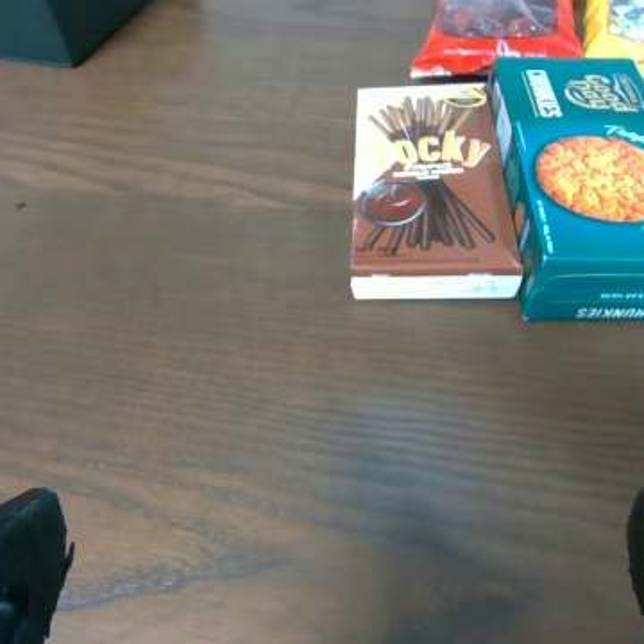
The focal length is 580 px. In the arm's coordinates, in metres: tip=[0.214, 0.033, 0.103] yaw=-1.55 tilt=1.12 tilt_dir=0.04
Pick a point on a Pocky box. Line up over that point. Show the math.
Pocky box: at (424, 194)
Spot straight below the gripper: below the picture
Gap right in the picture ≈ 0.037 m
Gap up in the picture ≈ 0.190 m
Picture right, in the arm's axes = (cos(yaw), sin(yaw)) = (cos(-1.55), sin(-1.55)) = (0.021, -1.000)
Picture up, in the arm's axes = (-sin(yaw), cos(yaw)) = (1.000, 0.021)
Move = gap right × picture right + gap up × picture up = 0.037 × (0.021, -1.000) + 0.190 × (1.000, 0.021) = (0.191, -0.033) m
Goal = tip + move = (0.214, 0.033) + (0.191, -0.033) = (0.405, 0.000) m
Distance to move = √(0.191² + (-0.033)²) = 0.194 m
Lined up already (within 0.02 m)? 0.194 ≥ 0.02, so no
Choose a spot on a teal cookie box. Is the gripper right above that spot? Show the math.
Teal cookie box: at (603, 183)
Spot straight below the gripper: below the picture
Gap right in the picture ≈ 0.112 m
Gap up in the picture ≈ 0.172 m
Picture right, in the arm's axes = (cos(yaw), sin(yaw)) = (cos(-1.55), sin(-1.55)) = (0.021, -1.000)
Picture up, in the arm's axes = (-sin(yaw), cos(yaw)) = (1.000, 0.021)
Move = gap right × picture right + gap up × picture up = 0.112 × (0.021, -1.000) + 0.172 × (1.000, 0.021) = (0.174, -0.108) m
Goal = tip + move = (0.214, 0.033) + (0.174, -0.108) = (0.388, -0.075) m
Distance to move = √(0.174² + (-0.108)²) = 0.205 m
Lined up (within 0.02 m)? 0.205 ≥ 0.02, so no
